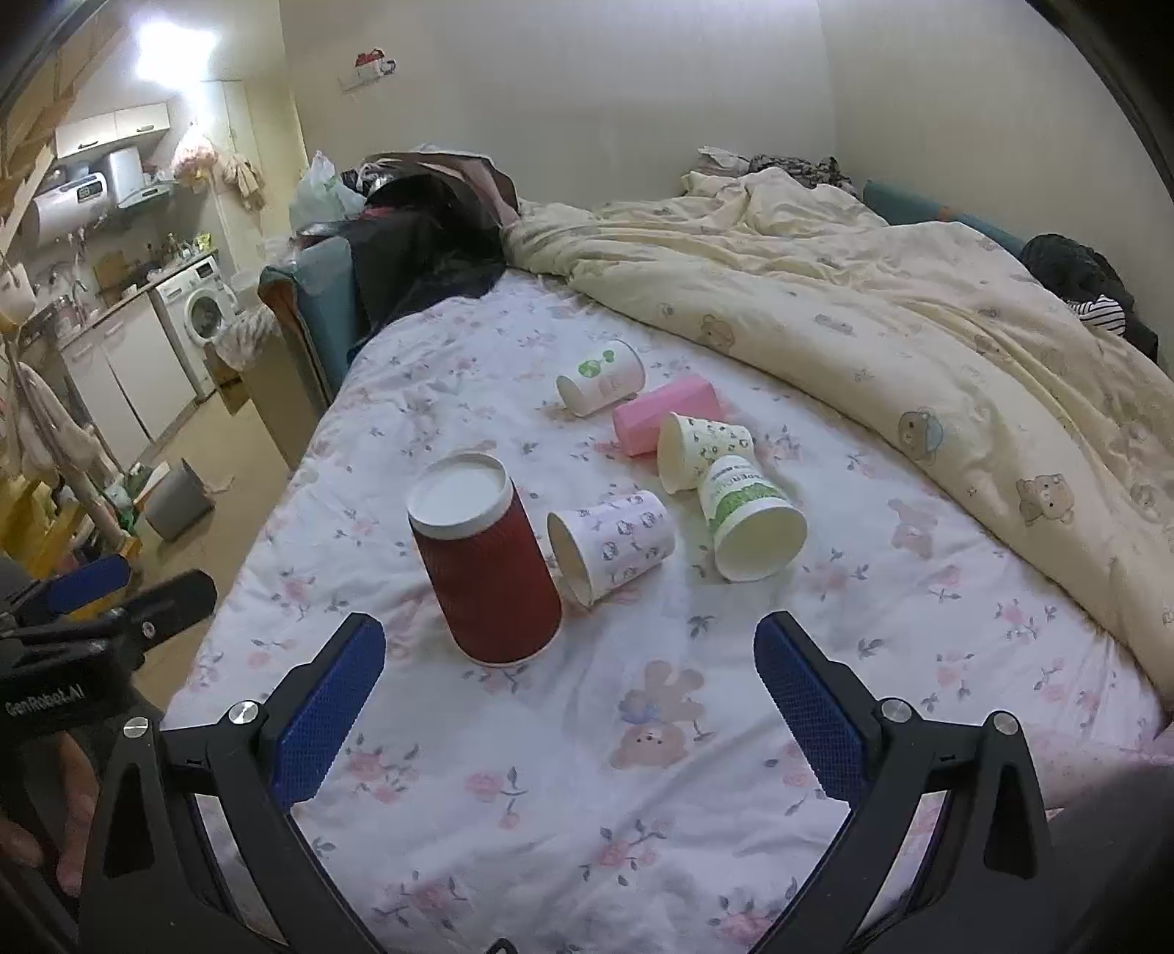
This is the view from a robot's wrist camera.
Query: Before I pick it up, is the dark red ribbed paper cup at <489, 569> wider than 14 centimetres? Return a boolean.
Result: false
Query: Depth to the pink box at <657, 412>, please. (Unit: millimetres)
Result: 407 millimetres
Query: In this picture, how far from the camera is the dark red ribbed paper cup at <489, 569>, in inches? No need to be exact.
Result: 9 inches
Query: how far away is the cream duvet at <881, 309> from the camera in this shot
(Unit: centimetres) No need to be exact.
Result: 48 centimetres
